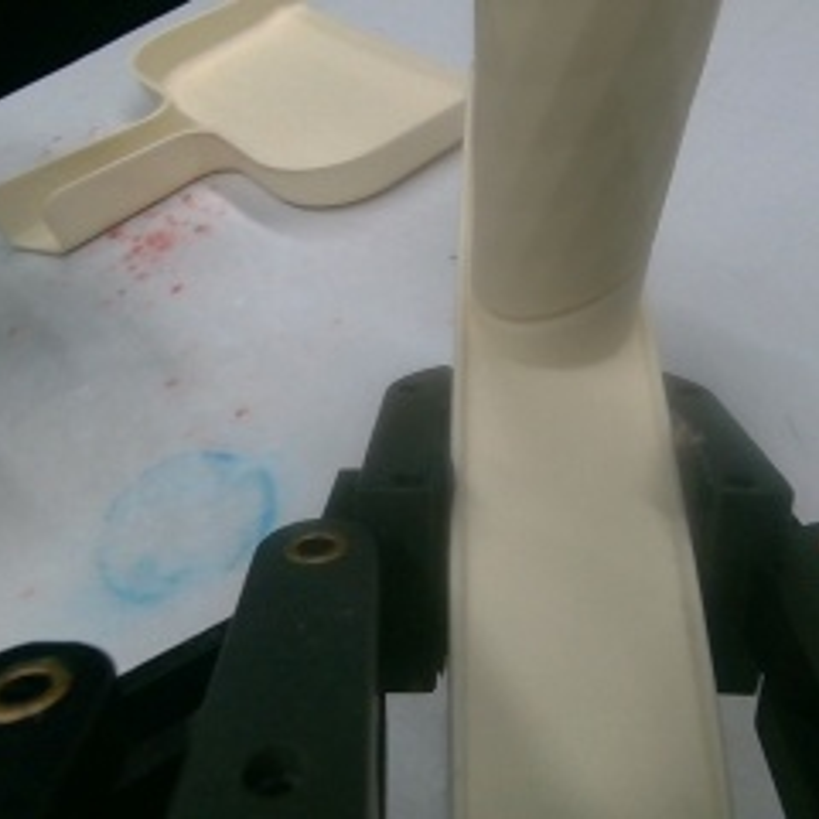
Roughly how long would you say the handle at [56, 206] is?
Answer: 8.6 cm
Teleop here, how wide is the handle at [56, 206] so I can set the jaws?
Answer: 3.1 cm
